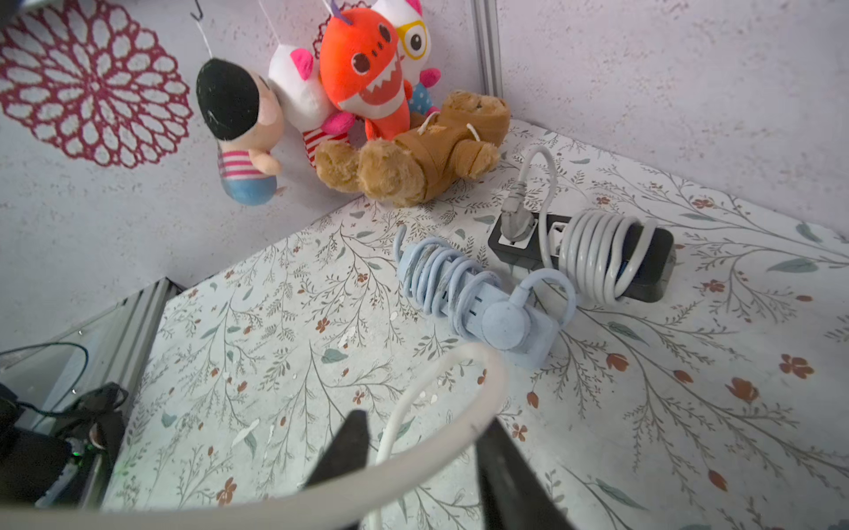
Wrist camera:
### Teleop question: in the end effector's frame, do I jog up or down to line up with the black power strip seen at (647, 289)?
down

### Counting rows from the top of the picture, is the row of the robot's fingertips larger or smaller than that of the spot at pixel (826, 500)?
smaller

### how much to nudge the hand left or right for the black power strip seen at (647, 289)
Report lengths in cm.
17.3 cm to the right

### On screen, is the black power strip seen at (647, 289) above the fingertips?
yes

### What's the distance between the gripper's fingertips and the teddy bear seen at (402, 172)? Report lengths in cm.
27.9 cm

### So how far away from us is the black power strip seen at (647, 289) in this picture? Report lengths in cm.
22.9 cm

